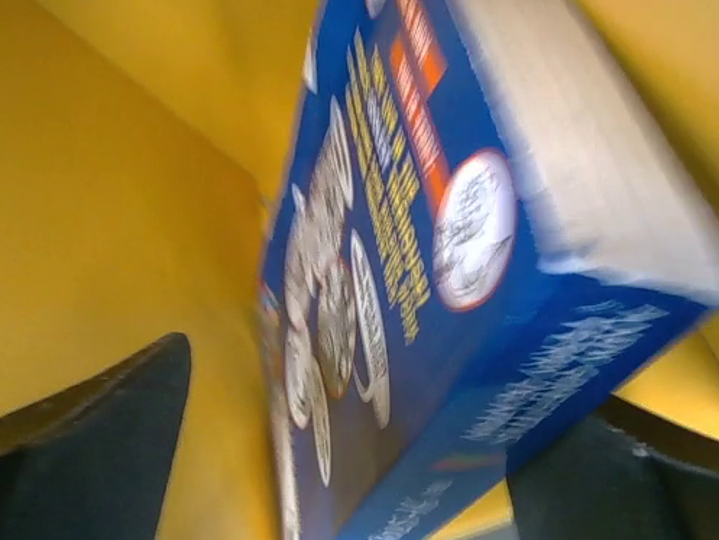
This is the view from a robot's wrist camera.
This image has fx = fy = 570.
Looking through the camera, the point at [456, 440] is about 9.6 centimetres away.
Looking through the camera, the point at [249, 248] is about 27.1 centimetres away.
Looking through the camera, the point at [29, 175] is about 17.9 centimetres away.
Looking through the camera, the point at [156, 212] is about 22.6 centimetres away.
